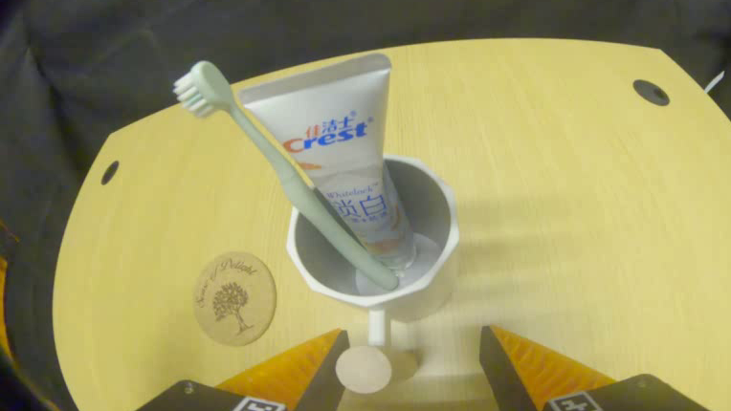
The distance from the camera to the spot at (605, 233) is 18.1 cm.
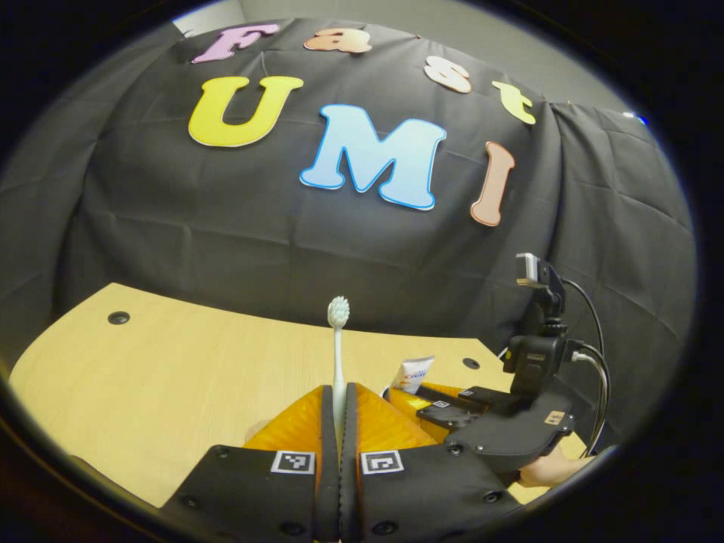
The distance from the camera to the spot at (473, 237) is 77.4 cm.
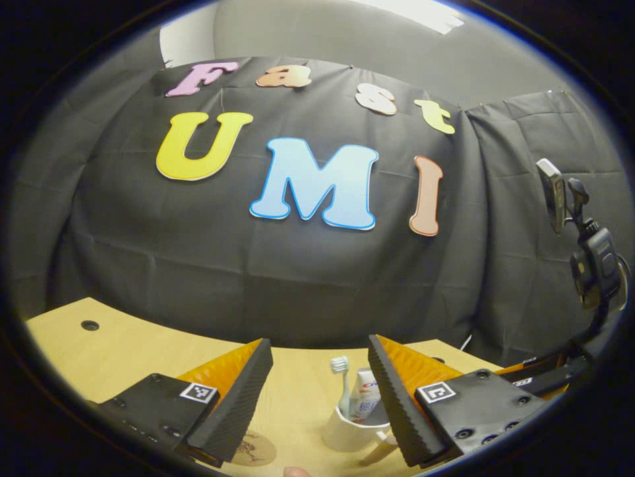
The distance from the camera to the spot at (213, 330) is 56.8 cm.
